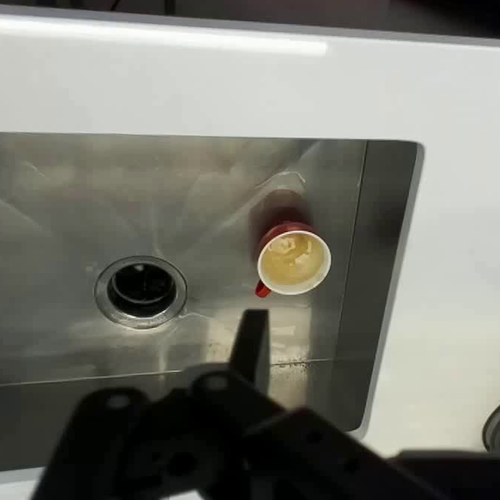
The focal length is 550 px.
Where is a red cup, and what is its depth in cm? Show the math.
Position in the image: (295, 261)
Edge pixels: (293, 221), (293, 295)
Size in the image = 295 - 221 = 74 px
True size: about 9.7 cm
Depth = focal length * true size / size in the image = 550 * 9.7 / 74 = 72.1 cm
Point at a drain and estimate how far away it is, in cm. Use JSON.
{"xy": [140, 292], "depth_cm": 72.8}
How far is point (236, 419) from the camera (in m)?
0.103
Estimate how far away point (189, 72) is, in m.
0.431
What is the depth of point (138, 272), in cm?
71.0
